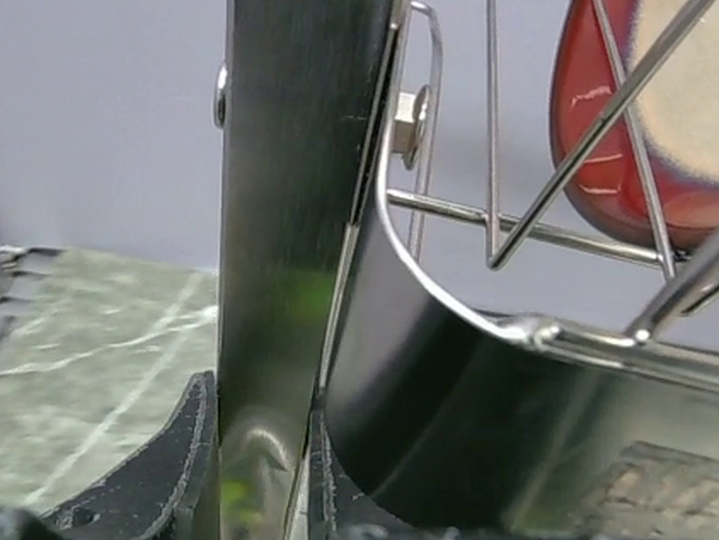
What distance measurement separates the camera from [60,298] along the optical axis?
0.50 meters

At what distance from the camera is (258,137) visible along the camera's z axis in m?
0.09

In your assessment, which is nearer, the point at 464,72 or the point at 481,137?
the point at 464,72

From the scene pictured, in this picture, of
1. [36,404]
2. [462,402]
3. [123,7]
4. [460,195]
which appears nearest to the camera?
[462,402]

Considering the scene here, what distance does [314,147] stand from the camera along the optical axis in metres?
0.10

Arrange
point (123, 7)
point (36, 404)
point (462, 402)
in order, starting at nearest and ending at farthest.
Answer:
point (462, 402) → point (123, 7) → point (36, 404)

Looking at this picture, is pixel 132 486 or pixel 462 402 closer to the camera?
pixel 132 486

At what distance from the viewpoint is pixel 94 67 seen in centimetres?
41.3

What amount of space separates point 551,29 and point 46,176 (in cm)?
35.8

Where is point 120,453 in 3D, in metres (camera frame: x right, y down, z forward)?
(-0.158, 0.121, 0.420)

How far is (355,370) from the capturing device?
121mm

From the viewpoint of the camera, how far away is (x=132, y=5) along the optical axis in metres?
0.39

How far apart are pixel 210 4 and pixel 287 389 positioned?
0.33 metres

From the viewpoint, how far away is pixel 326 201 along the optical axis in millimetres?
102

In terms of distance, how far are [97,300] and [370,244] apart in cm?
45.2

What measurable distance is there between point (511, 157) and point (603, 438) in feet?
1.31

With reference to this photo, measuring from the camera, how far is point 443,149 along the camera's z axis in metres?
0.49

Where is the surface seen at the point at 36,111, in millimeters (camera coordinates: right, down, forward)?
(-217, -107, 438)

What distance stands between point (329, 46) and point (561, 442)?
0.224 ft

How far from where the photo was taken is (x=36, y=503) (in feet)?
1.26

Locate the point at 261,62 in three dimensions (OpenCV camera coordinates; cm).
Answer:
(-1.3, -2.7, 8.7)

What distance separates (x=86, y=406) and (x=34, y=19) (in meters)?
0.25

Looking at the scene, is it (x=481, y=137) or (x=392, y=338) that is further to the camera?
(x=481, y=137)
